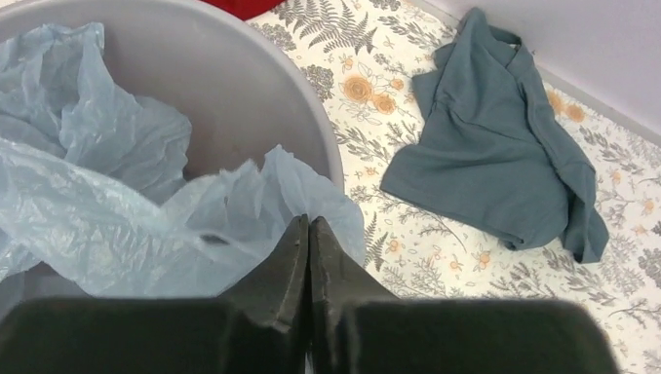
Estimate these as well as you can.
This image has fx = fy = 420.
distance from the bag seen at (41, 199) to the spot at pixel (514, 247) is roughly 49 cm
A straight line from the spot at pixel (620, 151) to the spot at pixel (67, 58) would be 69 cm long.
The distance from the camera to the bag seen at (41, 199) is 16 cm.
For the spot at pixel (620, 151) versus the spot at pixel (514, 247), closer to the camera is the spot at pixel (514, 247).
Comparing the spot at pixel (540, 71) with the spot at pixel (67, 58), the nearer to the camera is the spot at pixel (67, 58).
The distance between the lens and the spot at pixel (437, 241) is 52 cm.
The picture puts the spot at pixel (378, 148) at a depth of 55 cm.
